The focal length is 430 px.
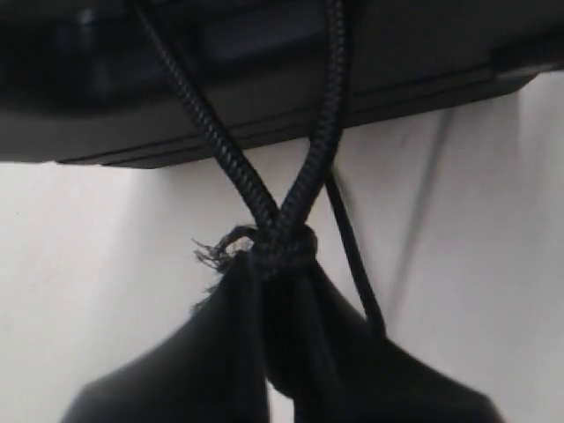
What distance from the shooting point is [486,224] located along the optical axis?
257 mm

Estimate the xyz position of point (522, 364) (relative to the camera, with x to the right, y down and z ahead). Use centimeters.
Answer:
(13.0, 9.2, 23.5)

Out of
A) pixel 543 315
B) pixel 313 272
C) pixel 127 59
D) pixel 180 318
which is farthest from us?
pixel 180 318

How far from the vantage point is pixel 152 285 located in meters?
0.33

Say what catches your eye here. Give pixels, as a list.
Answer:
- black cord (216, 145)

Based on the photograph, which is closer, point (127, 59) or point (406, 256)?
point (127, 59)

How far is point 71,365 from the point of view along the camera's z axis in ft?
1.09

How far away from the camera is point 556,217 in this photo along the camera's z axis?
0.806 feet

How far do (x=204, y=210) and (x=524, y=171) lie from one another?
21.3cm

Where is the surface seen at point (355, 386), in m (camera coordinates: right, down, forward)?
(0.010, 0.026, 0.058)

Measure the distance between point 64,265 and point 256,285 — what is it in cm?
31.5

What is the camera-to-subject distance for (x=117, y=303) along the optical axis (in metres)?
0.33

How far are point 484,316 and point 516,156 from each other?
0.315ft

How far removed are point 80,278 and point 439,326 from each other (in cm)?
26.9

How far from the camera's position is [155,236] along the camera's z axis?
13.17 inches

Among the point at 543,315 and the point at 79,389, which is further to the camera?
the point at 79,389

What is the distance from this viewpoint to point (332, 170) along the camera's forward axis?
29.7 centimetres

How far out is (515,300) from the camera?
24.3 cm
